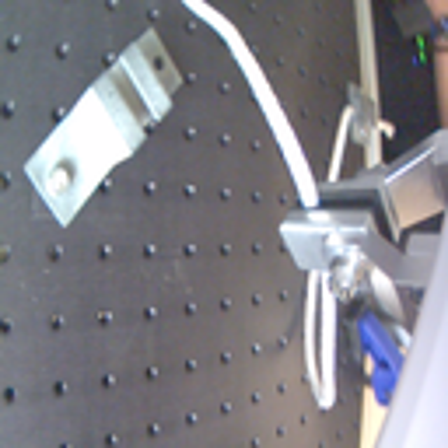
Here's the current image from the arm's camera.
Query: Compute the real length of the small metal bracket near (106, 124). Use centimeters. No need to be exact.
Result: 9 cm
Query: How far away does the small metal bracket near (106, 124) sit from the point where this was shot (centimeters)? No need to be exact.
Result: 16 cm
